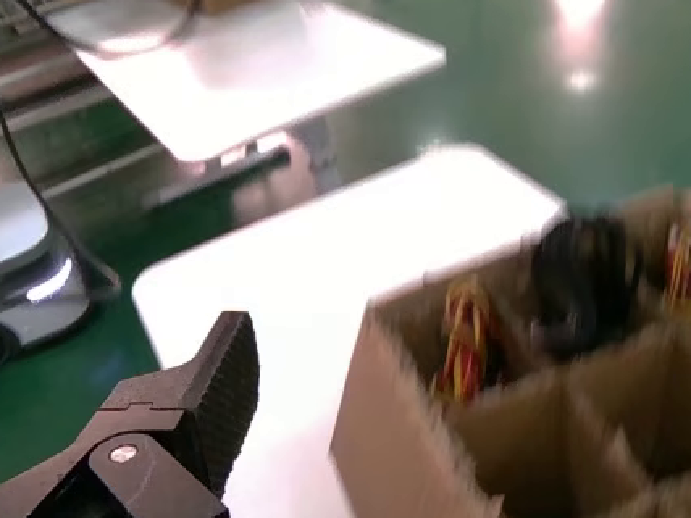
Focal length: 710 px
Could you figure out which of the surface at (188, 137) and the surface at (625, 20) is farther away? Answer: surface at (625, 20)
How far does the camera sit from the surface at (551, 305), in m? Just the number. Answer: 0.48
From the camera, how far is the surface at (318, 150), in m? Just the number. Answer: 1.50
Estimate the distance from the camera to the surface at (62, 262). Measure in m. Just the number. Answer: 1.92
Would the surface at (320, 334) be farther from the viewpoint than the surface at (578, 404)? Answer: Yes
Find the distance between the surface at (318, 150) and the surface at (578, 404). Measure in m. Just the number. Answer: 1.16
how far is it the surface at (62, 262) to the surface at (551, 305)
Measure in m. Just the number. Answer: 1.68
